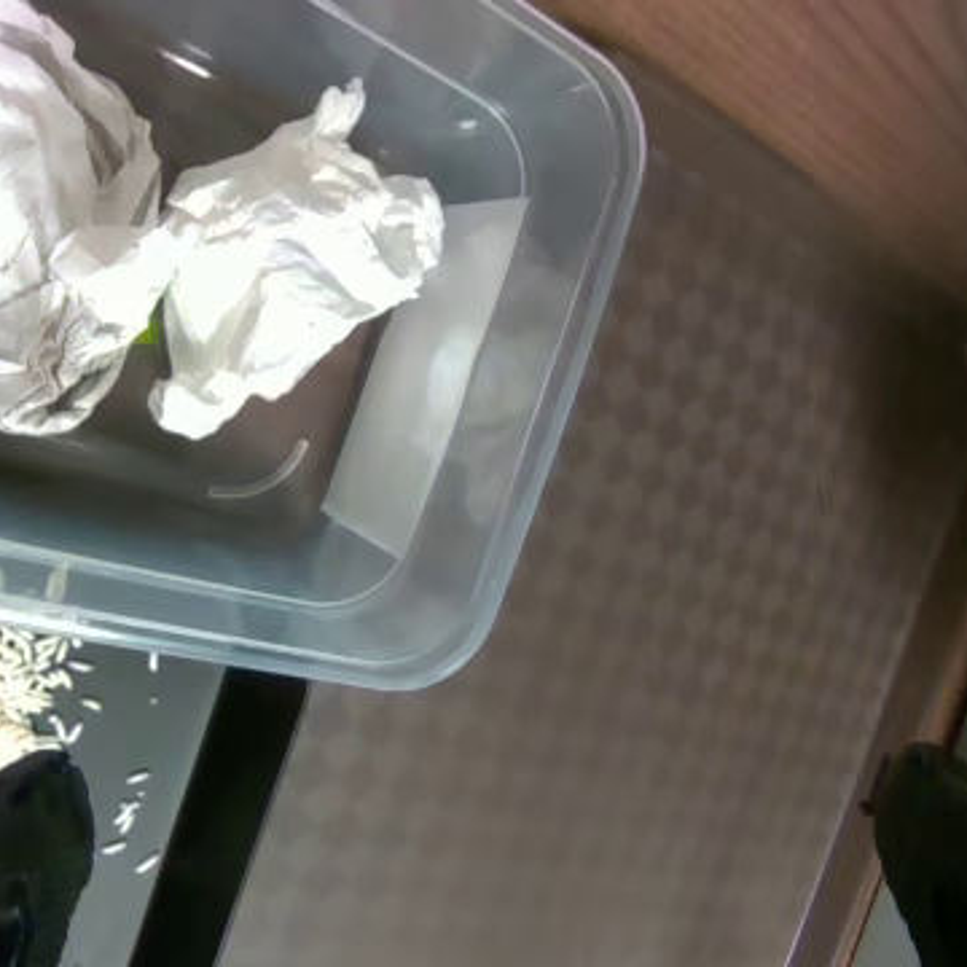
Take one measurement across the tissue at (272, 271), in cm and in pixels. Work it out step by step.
True span ≈ 5.2 cm
Opposite edges: (202, 167), (327, 352)
Span in pixels = √((327 − 202)² + (352 − 167)²) = 223 px
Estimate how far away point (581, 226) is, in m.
0.183
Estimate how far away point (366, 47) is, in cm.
18.2
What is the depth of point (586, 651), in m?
0.314
